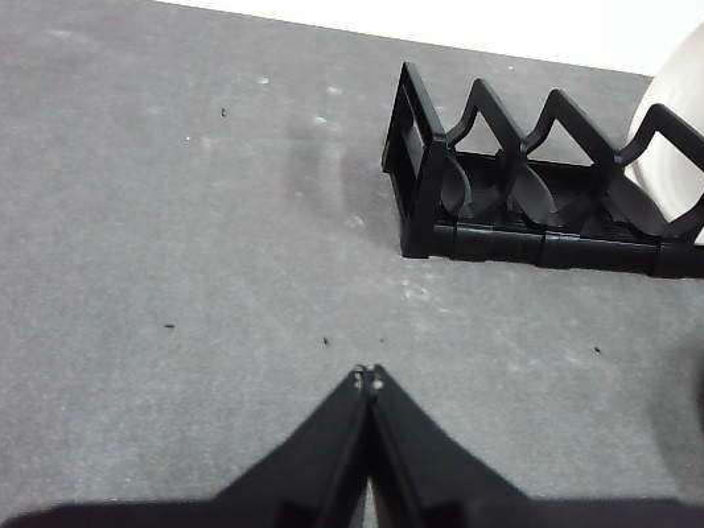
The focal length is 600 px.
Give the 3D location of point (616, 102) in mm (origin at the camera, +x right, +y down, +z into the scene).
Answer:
(298, -183, 673)

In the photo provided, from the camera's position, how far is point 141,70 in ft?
1.726

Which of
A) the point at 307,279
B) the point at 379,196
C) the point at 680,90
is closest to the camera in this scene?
the point at 307,279

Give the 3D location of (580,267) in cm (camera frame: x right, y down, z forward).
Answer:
(14.8, 0.2, 38.6)

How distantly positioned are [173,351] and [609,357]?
0.226 m

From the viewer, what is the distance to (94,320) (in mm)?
286

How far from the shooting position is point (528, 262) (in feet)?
1.252

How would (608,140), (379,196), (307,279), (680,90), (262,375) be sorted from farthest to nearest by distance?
(680,90), (379,196), (608,140), (307,279), (262,375)

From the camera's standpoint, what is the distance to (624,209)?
1.387 ft

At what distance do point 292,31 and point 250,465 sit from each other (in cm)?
57.0

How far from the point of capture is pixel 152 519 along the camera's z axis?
0.056 m

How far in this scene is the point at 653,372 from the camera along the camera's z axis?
1.037 feet

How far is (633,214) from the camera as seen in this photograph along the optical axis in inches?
16.35

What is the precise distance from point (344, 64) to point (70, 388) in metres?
0.470

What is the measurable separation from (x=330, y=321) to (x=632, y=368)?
6.39 inches

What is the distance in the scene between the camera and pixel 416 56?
0.692m

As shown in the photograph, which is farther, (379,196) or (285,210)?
(379,196)

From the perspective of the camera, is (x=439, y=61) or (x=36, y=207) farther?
(x=439, y=61)

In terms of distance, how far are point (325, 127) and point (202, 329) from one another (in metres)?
0.256

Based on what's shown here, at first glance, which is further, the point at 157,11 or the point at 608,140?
the point at 157,11

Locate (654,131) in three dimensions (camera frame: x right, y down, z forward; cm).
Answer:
(22.2, -9.8, 43.8)

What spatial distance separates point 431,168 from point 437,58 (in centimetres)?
40.8

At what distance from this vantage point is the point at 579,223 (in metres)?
0.384
